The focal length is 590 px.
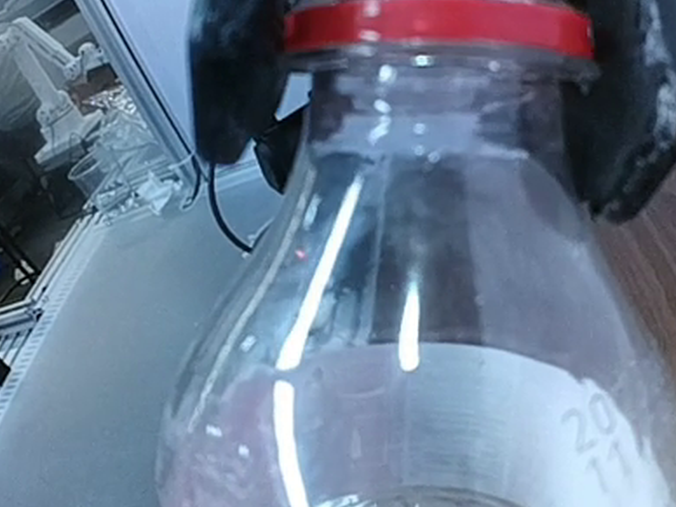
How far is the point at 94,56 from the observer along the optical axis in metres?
1.192

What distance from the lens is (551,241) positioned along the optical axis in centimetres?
6.0

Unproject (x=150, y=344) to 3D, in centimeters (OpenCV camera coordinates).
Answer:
(-19.5, 9.5, 59.2)

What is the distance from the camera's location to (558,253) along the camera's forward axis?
0.060 meters

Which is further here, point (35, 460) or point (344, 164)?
point (35, 460)

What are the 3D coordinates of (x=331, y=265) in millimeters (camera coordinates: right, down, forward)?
(-1, 1, 62)

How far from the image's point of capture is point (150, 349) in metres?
0.582

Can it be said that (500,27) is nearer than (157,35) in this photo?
Yes

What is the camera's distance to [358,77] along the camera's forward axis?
58 mm

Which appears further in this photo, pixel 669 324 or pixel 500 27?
pixel 669 324

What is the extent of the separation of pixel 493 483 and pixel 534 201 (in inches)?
1.16

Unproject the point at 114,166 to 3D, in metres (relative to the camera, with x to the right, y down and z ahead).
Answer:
(-0.396, -0.148, 0.987)

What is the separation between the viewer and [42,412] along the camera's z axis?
0.582 meters

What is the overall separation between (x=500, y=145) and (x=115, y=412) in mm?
552

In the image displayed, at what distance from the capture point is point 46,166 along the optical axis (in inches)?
51.64

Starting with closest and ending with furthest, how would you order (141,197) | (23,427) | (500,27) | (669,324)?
(500,27) < (669,324) < (23,427) < (141,197)

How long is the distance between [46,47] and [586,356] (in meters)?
1.423

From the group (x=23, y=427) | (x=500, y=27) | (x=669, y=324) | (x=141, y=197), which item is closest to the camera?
(x=500, y=27)

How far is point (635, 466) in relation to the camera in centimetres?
5.7

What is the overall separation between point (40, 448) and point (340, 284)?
598mm

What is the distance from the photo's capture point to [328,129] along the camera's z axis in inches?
2.49

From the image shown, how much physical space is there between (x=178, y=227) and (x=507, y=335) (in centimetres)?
74.8

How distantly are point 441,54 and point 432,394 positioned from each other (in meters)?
0.033
